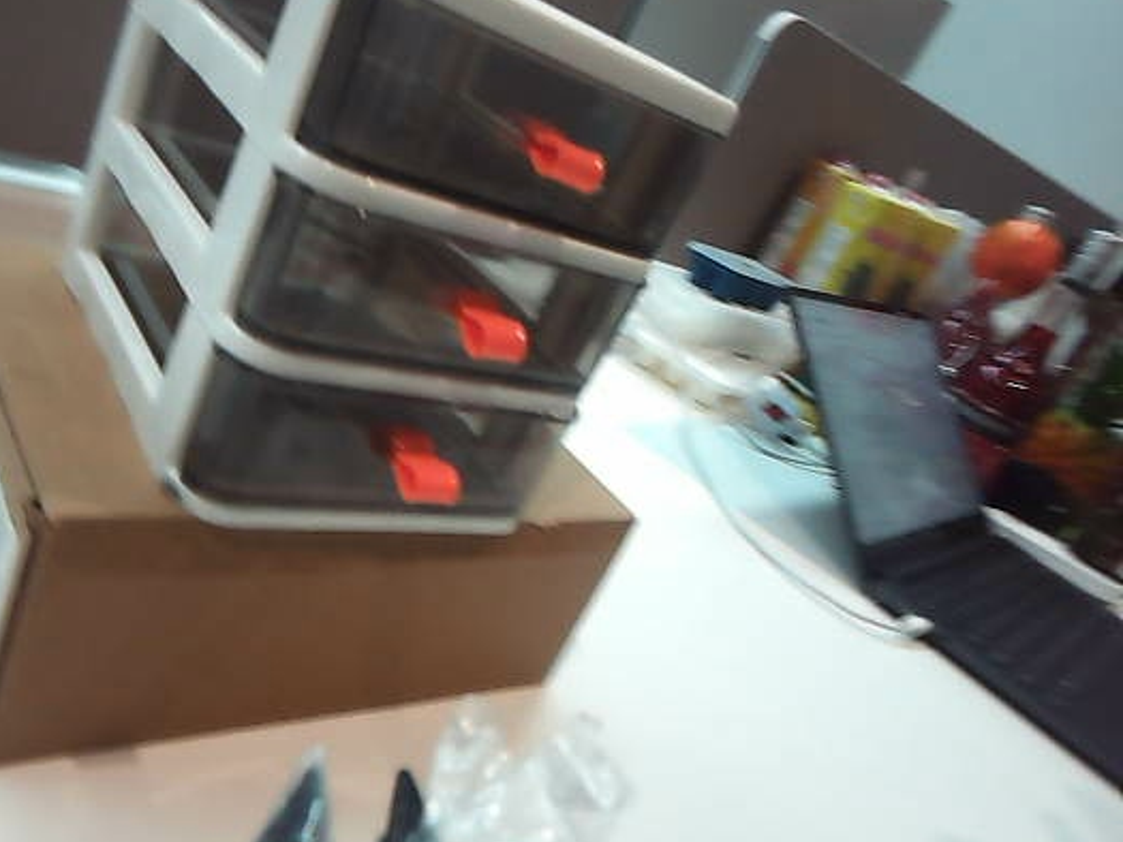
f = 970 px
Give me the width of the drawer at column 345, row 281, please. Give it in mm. 41 millimeters
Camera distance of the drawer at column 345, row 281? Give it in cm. 26.7 centimeters
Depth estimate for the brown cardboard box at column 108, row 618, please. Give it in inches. 11.1 inches
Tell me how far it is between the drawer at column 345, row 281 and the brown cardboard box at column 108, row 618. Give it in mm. 120 millimeters
